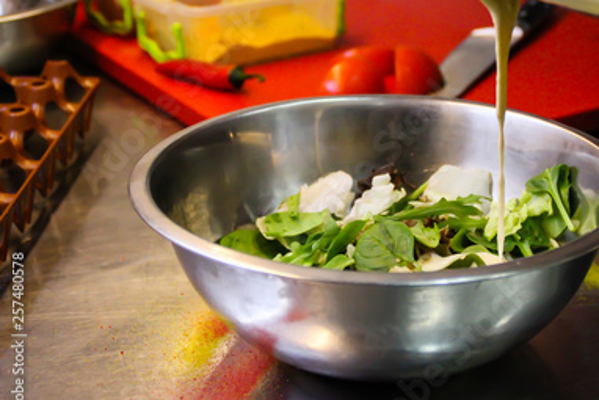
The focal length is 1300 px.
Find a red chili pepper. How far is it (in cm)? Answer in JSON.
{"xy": [206, 74], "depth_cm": 91.9}
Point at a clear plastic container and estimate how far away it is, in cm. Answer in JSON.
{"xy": [239, 13], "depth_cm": 97.8}
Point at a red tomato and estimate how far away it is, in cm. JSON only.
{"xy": [384, 71], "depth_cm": 91.9}
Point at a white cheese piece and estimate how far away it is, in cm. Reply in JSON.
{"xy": [328, 195], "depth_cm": 72.7}
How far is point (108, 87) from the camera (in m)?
0.99
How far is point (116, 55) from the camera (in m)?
1.00
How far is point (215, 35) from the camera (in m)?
0.97
